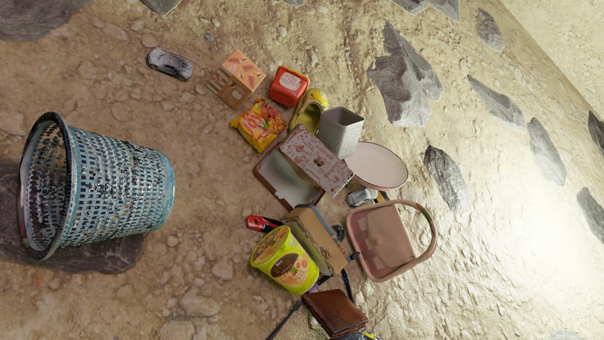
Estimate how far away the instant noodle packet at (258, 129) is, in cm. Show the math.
Opposite edges: (230, 121), (263, 152)
Physical span ~ 11.1 cm
Apparent span = sqrt((263 - 230)**2 + (152 - 121)**2) = 45 px
Focal length ~ 430 px
Distance = focal length * physical span / apparent span = 430 * 11.1 / 45 = 106.1 cm
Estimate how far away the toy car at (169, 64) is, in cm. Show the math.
Opposite edges: (147, 54), (192, 74)
Physical span ~ 11.2 cm
Apparent span = sqrt((192 - 147)**2 + (74 - 54)**2) = 49 px
Distance = focal length * physical span / apparent span = 430 * 11.2 / 49 = 98.3 cm
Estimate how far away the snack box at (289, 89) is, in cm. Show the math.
Opposite edges: (295, 71), (281, 104)
Physical span ~ 9.6 cm
Apparent span = sqrt((295 - 281)**2 + (104 - 71)**2) = 36 px
Distance = focal length * physical span / apparent span = 430 * 9.6 / 36 = 114.7 cm
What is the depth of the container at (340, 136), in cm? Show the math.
Opposite edges: (346, 108), (331, 151)
Physical span ~ 12.0 cm
Apparent span = sqrt((346 - 331)**2 + (151 - 108)**2) = 46 px
Distance = focal length * physical span / apparent span = 430 * 12.0 / 46 = 112.2 cm
